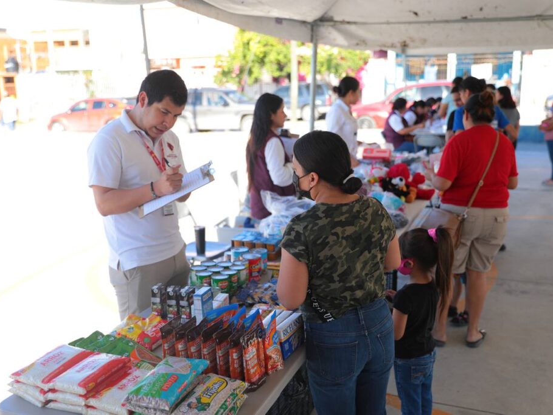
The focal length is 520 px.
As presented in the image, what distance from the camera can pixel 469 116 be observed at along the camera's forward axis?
351 cm

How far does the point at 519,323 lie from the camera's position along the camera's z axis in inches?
165

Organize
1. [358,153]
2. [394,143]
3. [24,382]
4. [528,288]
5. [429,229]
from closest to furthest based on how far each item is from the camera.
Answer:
1. [24,382]
2. [429,229]
3. [528,288]
4. [358,153]
5. [394,143]

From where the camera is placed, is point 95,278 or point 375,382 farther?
point 95,278

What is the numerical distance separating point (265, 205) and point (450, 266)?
1.70 metres

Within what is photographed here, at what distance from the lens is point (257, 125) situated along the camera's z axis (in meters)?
3.89

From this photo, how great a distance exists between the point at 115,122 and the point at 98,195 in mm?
341

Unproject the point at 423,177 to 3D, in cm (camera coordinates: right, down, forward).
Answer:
(140, -29, 493)

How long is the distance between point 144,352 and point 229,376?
347 mm

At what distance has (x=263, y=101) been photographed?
3.83 metres

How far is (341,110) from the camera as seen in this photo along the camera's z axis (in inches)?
199

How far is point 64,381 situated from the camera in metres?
1.71

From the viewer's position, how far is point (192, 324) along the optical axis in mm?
1971

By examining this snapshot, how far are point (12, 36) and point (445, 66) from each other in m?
22.1

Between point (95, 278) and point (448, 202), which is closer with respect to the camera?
point (448, 202)

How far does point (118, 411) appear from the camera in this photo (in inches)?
64.4

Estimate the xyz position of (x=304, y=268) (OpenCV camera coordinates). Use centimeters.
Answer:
(10, 21, 181)

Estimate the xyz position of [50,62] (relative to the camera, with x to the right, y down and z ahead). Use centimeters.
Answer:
(-1282, -819, 2986)

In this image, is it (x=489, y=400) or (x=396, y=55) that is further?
(x=396, y=55)

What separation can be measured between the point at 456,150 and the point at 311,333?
2.02 m

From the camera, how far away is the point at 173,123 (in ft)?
7.84

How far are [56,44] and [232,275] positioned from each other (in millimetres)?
33787

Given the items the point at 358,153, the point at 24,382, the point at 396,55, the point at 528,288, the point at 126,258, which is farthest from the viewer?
the point at 396,55
